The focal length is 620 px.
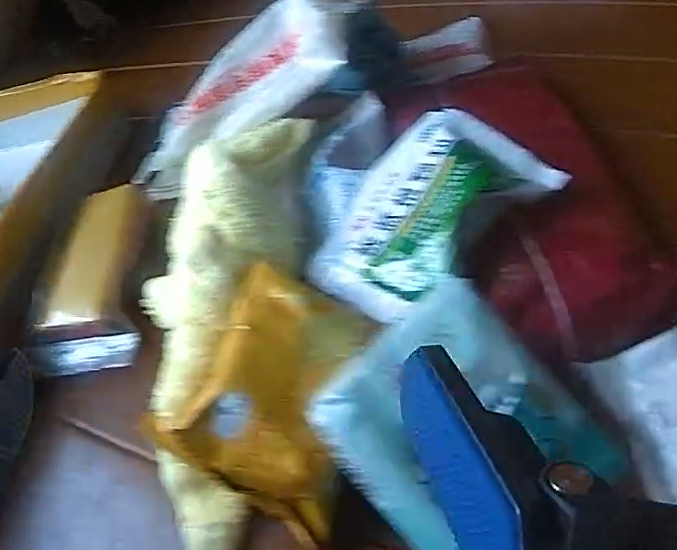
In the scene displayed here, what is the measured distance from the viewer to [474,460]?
8.9 cm

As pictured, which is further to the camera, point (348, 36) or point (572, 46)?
point (572, 46)

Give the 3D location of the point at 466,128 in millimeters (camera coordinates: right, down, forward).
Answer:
(48, -52, 219)

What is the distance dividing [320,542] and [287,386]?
0.05 meters

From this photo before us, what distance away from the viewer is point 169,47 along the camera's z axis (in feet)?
1.43

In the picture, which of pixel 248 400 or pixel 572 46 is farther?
pixel 572 46

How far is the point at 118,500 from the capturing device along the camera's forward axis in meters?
0.20

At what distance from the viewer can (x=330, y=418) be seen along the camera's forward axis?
0.510 feet

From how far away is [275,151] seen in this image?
9.61 inches

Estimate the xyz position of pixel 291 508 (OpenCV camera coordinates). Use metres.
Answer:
(-0.011, 0.066, 0.166)

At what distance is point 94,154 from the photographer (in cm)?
30.9

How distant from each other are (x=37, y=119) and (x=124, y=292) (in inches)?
7.07

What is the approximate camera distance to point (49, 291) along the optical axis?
0.793 ft

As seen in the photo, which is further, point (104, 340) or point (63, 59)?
point (63, 59)

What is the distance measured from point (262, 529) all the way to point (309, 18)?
0.652 ft

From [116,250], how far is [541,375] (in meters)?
0.18

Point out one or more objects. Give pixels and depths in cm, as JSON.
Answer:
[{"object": "orange-yellow pouch", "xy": [259, 386], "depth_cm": 17.0}]

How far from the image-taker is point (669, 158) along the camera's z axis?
0.24m
